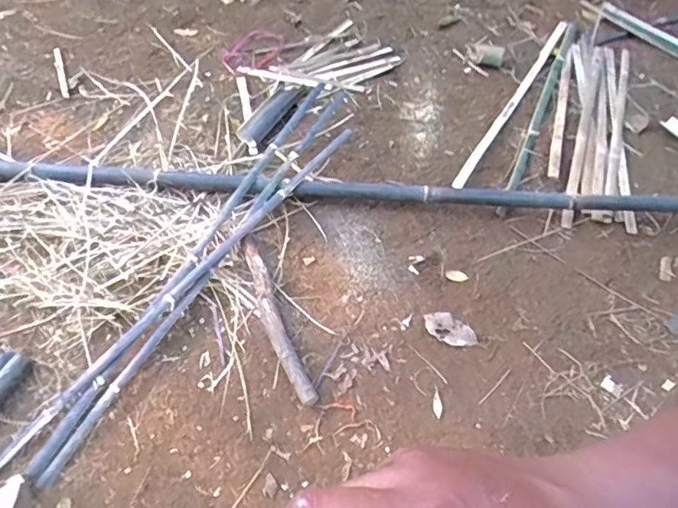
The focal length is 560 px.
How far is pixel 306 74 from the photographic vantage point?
2.24 meters

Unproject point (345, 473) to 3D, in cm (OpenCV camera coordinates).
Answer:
(1.5, 52.2, 132.8)

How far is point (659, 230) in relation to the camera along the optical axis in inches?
60.09

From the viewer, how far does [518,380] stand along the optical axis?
140.9cm

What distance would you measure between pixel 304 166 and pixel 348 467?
95.9 cm

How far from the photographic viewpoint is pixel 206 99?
2119mm

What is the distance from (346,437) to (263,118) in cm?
119.6

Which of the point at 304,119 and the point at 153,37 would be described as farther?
the point at 153,37

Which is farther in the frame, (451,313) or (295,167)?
(295,167)

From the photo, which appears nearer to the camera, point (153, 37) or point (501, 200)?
point (501, 200)

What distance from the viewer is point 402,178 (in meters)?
1.86

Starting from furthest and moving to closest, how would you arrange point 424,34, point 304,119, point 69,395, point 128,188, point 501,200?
1. point 424,34
2. point 304,119
3. point 128,188
4. point 501,200
5. point 69,395

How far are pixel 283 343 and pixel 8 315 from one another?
32.64 inches

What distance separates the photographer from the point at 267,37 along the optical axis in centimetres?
239.9

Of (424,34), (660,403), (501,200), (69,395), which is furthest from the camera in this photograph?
(424,34)

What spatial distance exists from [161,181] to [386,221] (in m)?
0.76

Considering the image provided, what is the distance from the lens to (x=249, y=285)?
1616 millimetres

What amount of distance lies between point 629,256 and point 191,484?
4.186ft

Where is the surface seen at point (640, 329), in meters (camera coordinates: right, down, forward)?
(0.764, 0.191, 1.422)

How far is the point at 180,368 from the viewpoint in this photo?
1.52 metres

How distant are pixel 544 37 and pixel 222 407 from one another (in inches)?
76.58

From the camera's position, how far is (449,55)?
227.1 centimetres

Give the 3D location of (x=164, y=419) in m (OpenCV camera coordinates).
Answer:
(-0.448, 0.426, 1.440)
